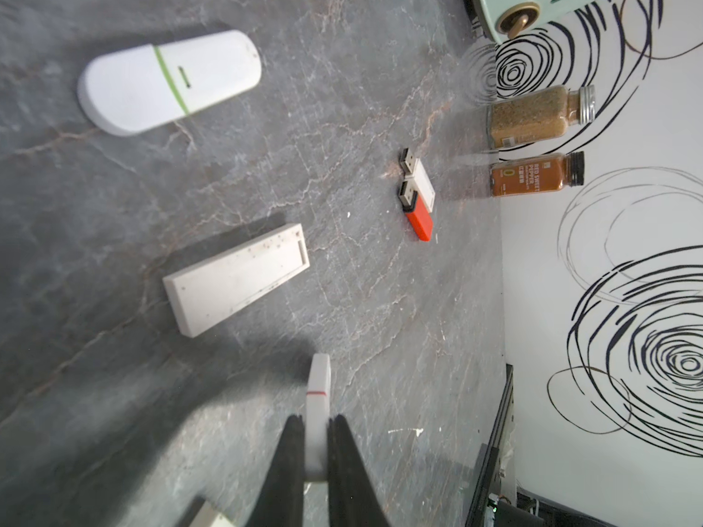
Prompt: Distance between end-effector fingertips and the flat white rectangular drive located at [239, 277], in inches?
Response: roughly 2.0 in

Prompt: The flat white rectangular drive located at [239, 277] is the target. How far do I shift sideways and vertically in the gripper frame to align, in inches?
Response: left: 1.0 in, up: 1.4 in

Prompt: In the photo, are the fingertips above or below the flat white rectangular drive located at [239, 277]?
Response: below

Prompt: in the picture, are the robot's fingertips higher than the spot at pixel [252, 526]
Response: yes

